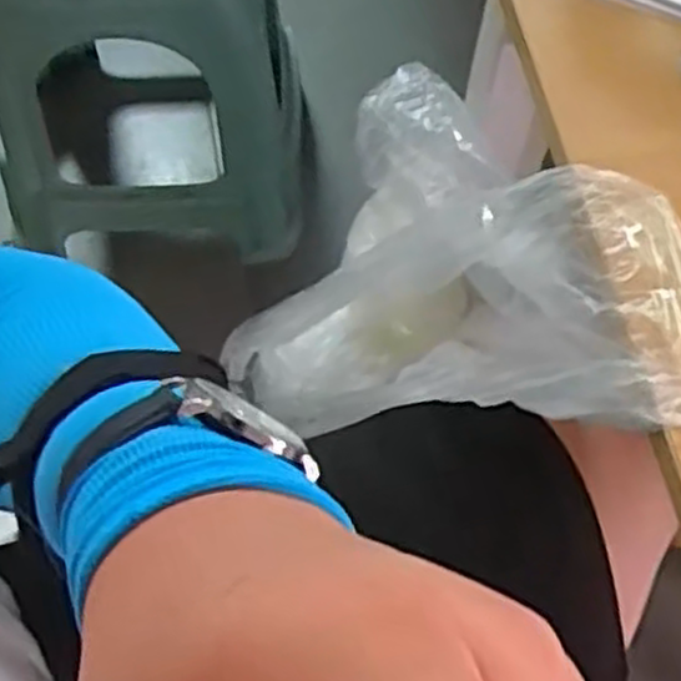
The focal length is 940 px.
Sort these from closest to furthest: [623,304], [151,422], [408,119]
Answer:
[151,422]
[623,304]
[408,119]

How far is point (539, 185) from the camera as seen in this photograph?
473 mm

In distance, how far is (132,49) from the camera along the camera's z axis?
58.19 inches

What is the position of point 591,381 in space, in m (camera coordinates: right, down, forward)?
(0.114, 0.017, 0.433)

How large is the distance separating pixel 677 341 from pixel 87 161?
1.26 meters

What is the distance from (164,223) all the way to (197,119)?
29.2 centimetres

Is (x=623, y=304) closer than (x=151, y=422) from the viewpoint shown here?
No

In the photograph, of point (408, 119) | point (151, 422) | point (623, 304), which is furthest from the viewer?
point (408, 119)

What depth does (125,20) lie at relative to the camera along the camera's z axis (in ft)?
3.22

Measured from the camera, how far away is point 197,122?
1.44 metres

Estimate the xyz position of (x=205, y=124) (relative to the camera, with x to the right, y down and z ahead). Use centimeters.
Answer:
(-21.3, -34.0, 144.3)

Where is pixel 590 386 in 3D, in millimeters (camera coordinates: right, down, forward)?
(114, 20, 435)

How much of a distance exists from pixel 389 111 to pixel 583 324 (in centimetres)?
23.9

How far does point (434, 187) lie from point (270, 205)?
61.3 cm

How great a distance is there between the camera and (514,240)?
0.49 meters

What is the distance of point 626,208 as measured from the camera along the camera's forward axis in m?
0.44

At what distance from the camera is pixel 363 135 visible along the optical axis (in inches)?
26.85

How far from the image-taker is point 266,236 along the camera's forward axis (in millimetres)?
1238

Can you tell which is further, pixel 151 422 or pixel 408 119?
pixel 408 119

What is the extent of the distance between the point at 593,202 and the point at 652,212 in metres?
0.03

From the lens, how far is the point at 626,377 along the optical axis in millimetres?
414

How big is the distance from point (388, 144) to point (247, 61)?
0.46 metres
